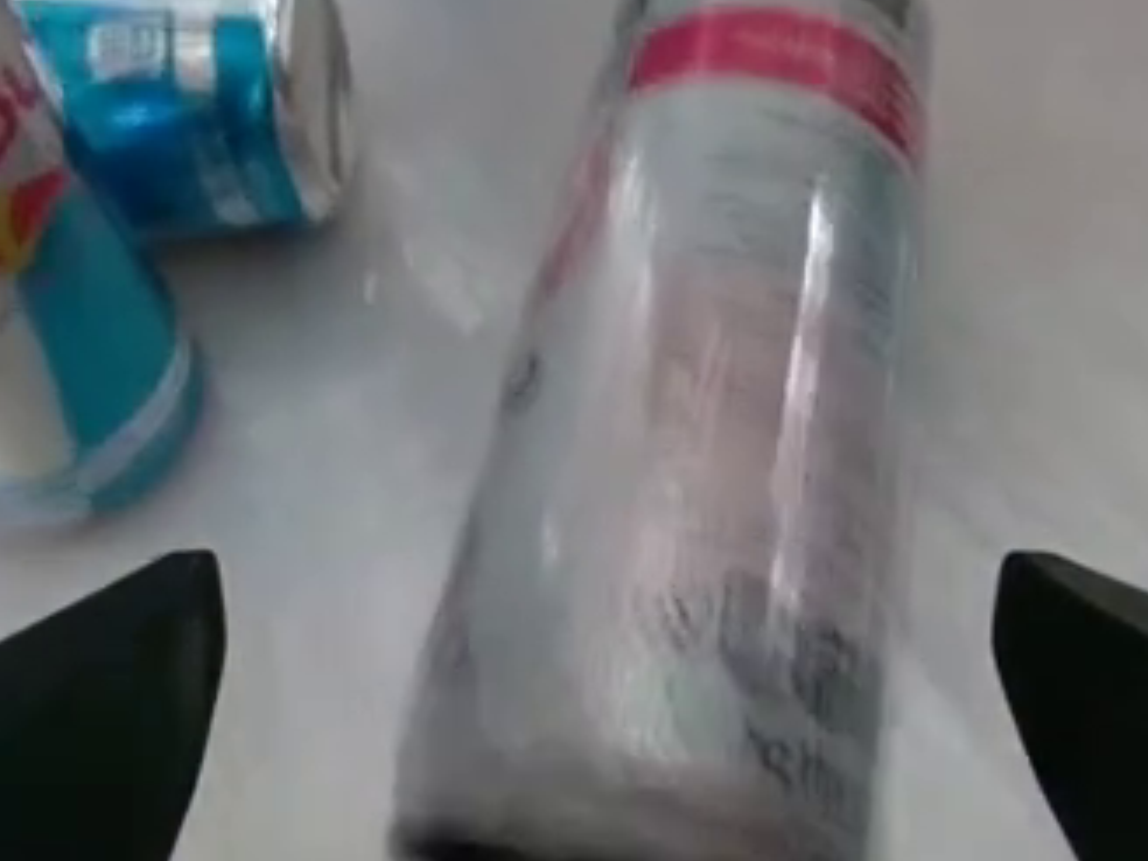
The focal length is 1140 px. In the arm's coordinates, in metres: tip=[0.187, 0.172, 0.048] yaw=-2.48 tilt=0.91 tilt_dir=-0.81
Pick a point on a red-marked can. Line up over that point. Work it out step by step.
Red-marked can: pixel (719, 582)
Going straight down, the gripper lands at: (637, 630)
Error right in the picture ≈ 0.009 m
Error up in the picture ≈ 0.005 m
Picture right, in the arm's axes = (cos(yaw), sin(yaw)) = (cos(-2.48), sin(-2.48)) = (-0.789, -0.614)
Picture up, in the arm's axes = (-sin(yaw), cos(yaw)) = (0.614, -0.789)
Move = error right × picture right + error up × picture up = 0.009 × (-0.789, -0.614) + 0.005 × (0.614, -0.789) = (-0.004, -0.009) m
Target = tip + move = (0.187, 0.172) + (-0.004, -0.009) = (0.183, 0.163) m
Length of the move = √((-0.004)² + (-0.009)²) = 0.010 m
Already lined up (within 0.02 m)? 0.010 < 0.02, so yes
